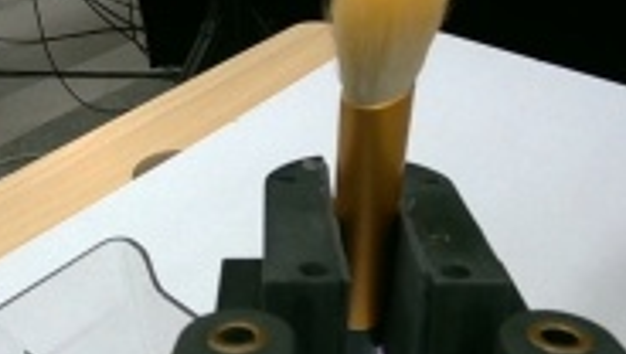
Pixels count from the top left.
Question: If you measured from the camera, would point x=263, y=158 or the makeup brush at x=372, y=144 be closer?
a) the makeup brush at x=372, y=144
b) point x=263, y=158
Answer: a

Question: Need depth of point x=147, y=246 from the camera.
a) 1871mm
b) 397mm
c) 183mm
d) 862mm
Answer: b

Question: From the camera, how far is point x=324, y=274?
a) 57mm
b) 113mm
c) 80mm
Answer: c

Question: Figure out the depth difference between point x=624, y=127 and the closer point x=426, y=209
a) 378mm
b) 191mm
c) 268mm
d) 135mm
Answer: a

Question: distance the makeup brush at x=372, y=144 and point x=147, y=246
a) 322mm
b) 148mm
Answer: a

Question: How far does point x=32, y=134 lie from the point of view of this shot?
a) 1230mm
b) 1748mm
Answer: b

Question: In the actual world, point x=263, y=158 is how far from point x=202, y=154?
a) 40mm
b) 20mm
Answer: a

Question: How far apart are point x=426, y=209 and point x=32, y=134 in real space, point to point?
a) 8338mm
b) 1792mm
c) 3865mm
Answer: b

